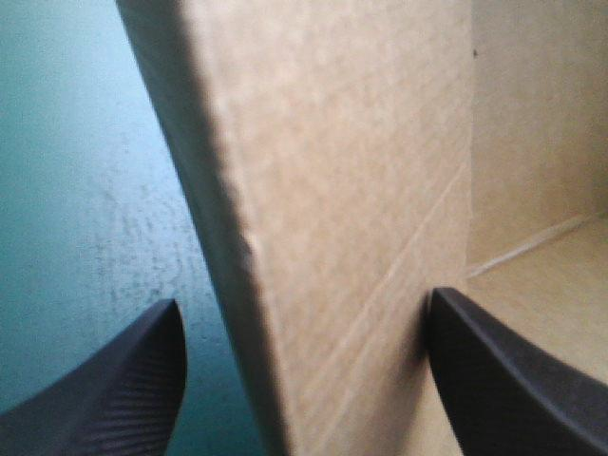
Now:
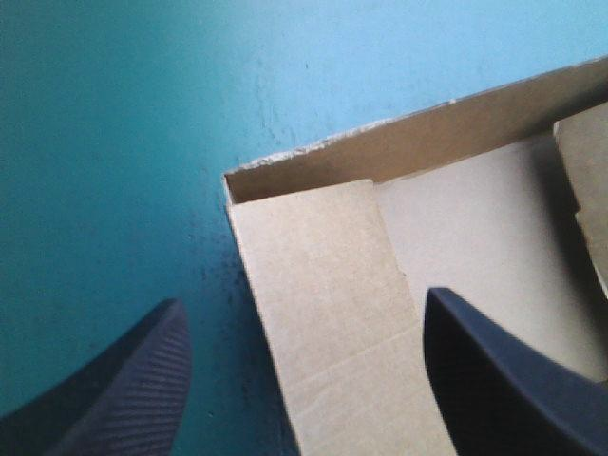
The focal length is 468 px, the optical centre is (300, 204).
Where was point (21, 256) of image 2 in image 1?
out of view
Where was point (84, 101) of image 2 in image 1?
out of view
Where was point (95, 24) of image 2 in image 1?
out of view
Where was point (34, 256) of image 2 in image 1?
out of view
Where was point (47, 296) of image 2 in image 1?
out of view
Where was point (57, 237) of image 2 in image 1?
out of view
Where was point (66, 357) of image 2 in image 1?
out of view
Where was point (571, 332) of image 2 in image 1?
hidden
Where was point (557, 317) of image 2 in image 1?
hidden
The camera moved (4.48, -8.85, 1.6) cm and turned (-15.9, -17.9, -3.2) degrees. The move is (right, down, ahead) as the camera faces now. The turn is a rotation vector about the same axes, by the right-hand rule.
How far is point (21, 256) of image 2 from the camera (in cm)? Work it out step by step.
Same point in image 1: out of view, so can't triangulate
Depth by eye ~ 33.2 cm
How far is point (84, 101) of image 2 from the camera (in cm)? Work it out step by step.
Same point in image 1: out of view, so can't triangulate
Depth by eye ~ 34.9 cm
